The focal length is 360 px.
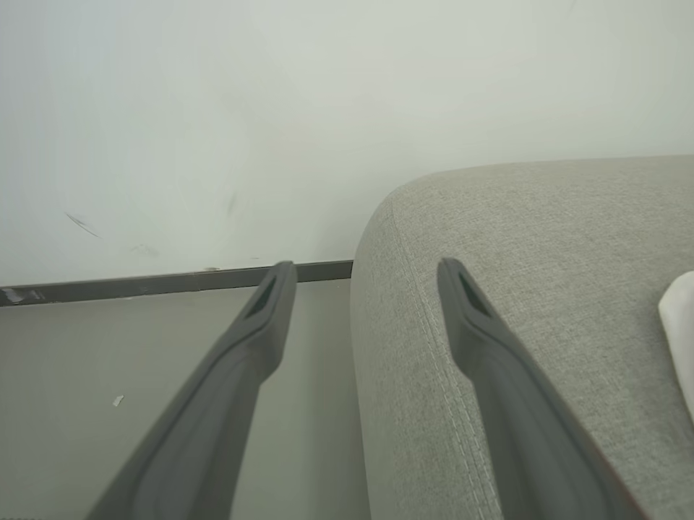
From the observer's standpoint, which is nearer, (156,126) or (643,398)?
(643,398)

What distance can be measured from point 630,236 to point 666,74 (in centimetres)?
50.7

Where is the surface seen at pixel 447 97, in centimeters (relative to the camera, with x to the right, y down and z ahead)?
(15.1, -24.3, 52.7)

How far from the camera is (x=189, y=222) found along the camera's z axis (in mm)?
621

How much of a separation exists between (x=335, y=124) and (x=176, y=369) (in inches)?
18.39

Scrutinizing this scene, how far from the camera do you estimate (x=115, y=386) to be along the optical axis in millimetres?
553

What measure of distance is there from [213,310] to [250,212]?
8.10 inches

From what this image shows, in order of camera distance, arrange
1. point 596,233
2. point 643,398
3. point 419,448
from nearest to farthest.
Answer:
point 643,398
point 419,448
point 596,233

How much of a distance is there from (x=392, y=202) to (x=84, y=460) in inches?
20.87

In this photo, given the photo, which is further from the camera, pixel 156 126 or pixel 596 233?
pixel 156 126

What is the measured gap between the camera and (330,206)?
0.631m

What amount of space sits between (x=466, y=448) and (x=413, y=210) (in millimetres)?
191

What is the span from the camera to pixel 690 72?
52.2 cm

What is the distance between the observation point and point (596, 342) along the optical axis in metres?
0.172

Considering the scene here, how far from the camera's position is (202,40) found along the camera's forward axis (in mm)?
452

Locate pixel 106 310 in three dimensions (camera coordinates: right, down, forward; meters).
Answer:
(-0.461, 0.098, 0.676)

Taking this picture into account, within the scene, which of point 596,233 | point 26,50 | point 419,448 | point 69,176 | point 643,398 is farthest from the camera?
point 69,176

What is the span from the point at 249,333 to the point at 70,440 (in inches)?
23.51

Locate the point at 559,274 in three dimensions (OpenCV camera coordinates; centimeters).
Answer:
(12.5, 0.8, 20.8)

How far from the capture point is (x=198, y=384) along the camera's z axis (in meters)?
0.068

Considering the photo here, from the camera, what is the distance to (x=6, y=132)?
1.621 feet

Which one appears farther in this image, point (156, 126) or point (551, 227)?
point (156, 126)

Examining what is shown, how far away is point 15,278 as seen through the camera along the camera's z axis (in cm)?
65.5
